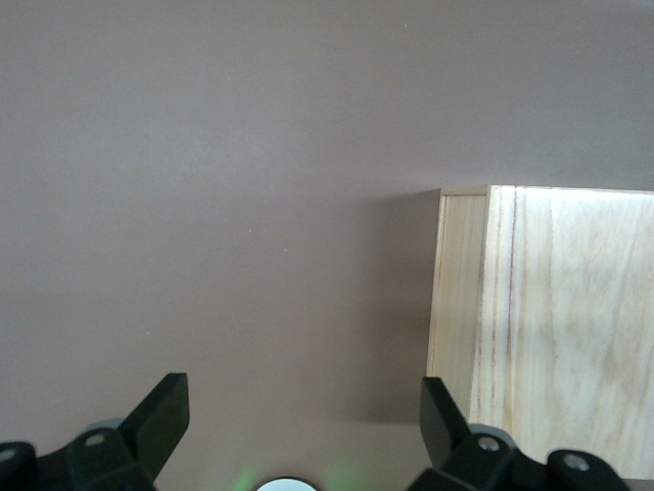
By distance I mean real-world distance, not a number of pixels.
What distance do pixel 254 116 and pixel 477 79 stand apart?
14.07 inches

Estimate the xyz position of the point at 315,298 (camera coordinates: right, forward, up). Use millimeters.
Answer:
(-25, 666, -81)

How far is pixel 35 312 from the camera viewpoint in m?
0.671

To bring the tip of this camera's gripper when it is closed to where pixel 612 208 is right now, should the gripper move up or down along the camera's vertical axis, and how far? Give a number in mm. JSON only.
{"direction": "up", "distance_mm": 108}

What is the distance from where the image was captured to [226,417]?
693mm

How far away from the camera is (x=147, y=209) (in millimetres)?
649

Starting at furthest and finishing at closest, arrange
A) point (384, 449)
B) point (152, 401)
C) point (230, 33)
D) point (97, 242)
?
point (384, 449) > point (97, 242) > point (230, 33) > point (152, 401)

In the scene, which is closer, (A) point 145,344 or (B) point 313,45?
(B) point 313,45

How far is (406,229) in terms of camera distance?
25.63 inches

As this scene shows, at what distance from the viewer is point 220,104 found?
62.8cm

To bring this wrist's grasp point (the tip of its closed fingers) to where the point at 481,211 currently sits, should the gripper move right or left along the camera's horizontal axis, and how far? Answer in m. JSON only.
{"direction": "right", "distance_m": 0.187}

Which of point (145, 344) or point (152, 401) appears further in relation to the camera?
point (145, 344)

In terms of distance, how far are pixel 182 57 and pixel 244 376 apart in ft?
1.748

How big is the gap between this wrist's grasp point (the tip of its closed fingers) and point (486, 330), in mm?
345

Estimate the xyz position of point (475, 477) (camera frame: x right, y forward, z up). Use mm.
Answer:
(35, 93, -54)

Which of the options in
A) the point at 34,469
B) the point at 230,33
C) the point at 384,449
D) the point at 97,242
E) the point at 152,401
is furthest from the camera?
the point at 384,449

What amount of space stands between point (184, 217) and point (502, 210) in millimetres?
481

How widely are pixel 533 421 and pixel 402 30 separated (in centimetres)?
58.0

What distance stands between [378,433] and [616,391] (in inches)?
14.84

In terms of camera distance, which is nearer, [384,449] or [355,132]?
[355,132]

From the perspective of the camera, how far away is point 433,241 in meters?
0.653

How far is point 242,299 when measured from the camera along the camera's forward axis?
66.7cm

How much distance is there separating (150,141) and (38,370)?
0.445 metres

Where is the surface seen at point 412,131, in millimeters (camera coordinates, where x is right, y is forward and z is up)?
(131, 632, 189)

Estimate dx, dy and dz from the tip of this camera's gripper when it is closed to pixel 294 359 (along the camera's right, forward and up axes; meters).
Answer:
(-0.050, 0.515, -0.126)

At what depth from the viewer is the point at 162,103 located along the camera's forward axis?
628 millimetres

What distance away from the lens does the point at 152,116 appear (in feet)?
2.068
